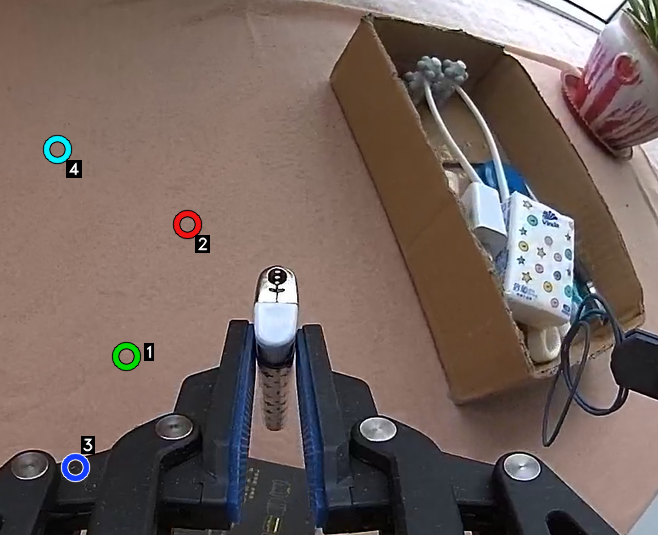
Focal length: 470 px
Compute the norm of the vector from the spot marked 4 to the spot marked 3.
Approximately 8.2 inches.

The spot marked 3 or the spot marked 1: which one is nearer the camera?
The spot marked 3.

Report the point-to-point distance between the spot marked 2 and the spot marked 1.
Approximately 3.0 inches.

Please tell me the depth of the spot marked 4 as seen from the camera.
Approximately 8.7 inches.

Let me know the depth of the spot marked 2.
Approximately 9.4 inches.

